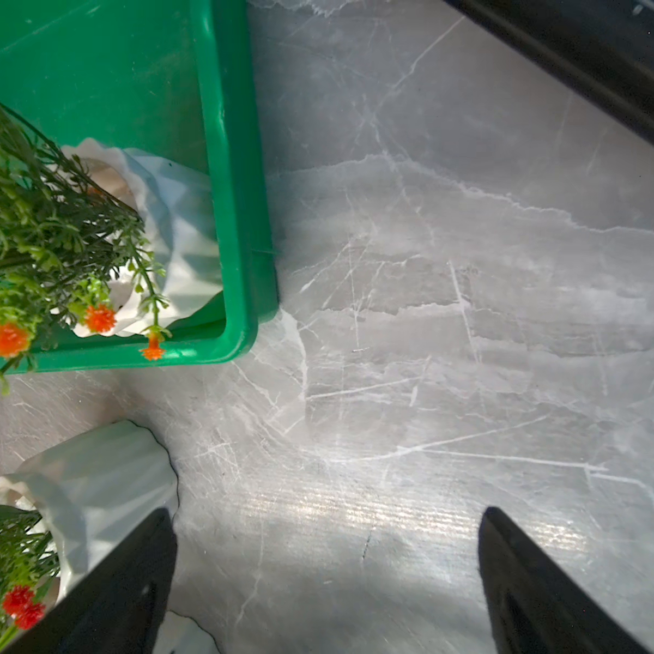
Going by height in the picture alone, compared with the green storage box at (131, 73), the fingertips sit lower.
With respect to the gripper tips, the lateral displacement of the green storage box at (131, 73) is 13.5cm left.
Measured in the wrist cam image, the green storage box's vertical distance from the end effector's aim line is 11.6cm up.
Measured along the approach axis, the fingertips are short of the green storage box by 23.0cm.
